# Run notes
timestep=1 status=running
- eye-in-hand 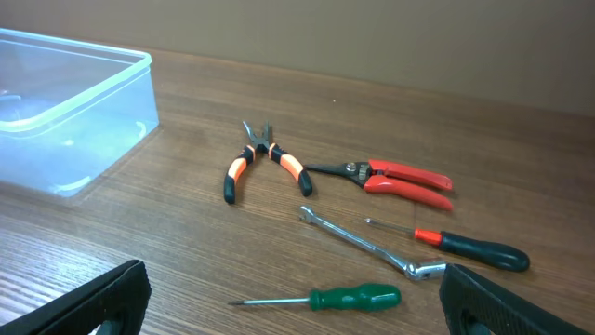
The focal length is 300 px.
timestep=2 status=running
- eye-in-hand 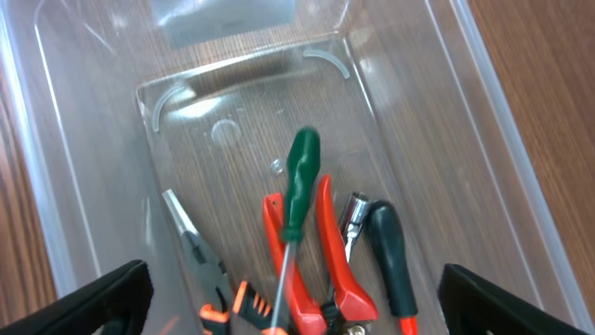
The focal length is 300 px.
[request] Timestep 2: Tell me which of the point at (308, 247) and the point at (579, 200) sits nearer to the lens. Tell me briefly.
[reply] The point at (308, 247) is the nearer one.
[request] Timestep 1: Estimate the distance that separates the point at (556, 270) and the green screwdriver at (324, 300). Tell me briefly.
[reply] Straight line: 22.8 cm.
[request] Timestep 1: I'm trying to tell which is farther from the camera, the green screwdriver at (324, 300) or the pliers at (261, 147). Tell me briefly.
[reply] That would be the pliers.
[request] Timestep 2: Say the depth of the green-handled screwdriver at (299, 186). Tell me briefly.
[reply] It's roughly 18.3 cm from the lens.
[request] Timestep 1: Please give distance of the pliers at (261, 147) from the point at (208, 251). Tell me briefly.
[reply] Straight line: 16.1 cm.
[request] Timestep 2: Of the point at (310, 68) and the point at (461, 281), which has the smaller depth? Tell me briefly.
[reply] The point at (461, 281), it seems.
